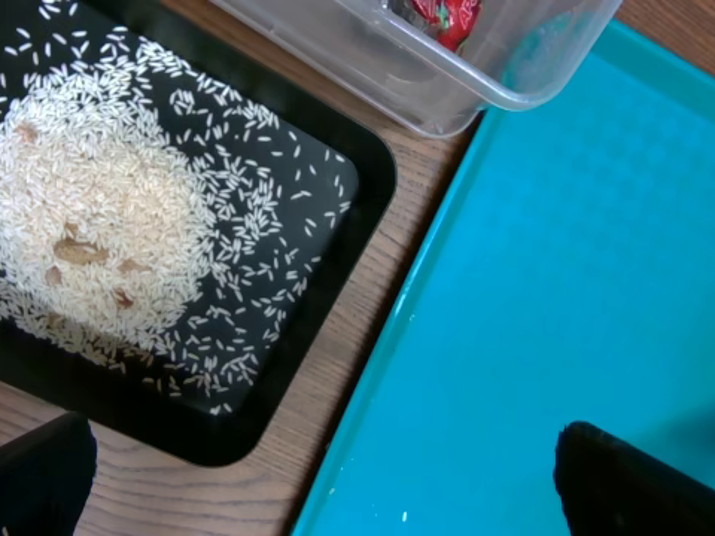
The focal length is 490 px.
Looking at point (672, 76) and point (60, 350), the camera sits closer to point (60, 350).
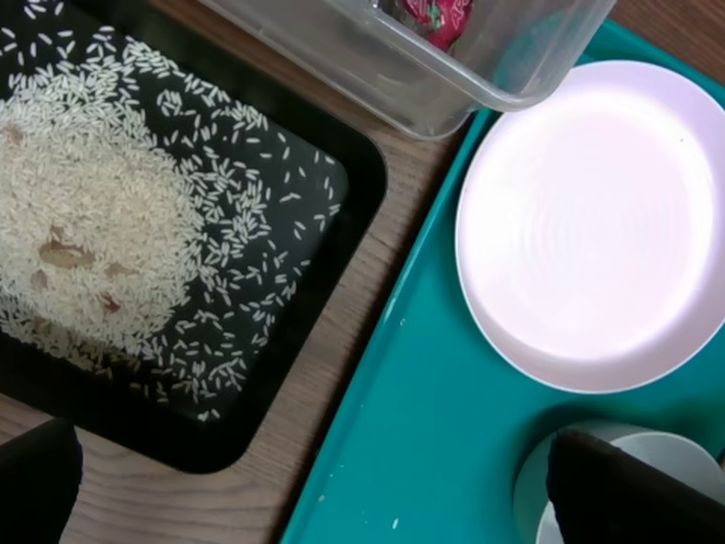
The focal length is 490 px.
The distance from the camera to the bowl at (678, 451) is 0.29 metres.
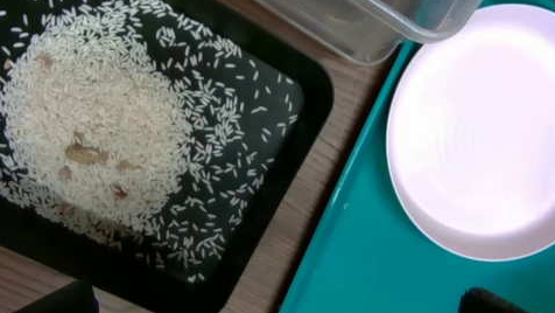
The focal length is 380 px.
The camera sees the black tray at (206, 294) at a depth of 0.27 metres.
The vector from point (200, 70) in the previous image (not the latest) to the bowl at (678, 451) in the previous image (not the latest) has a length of 0.33 metres.
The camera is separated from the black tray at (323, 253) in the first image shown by 0.27 metres.
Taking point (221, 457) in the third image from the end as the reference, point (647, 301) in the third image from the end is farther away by 0.08 metres.
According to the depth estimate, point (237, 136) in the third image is 0.27 metres from the camera.
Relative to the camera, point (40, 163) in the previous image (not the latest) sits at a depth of 0.23 metres.
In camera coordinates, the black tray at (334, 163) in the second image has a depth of 0.27 metres.
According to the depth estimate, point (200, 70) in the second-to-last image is 0.25 metres from the camera.
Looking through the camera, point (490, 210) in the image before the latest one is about 0.29 metres away.
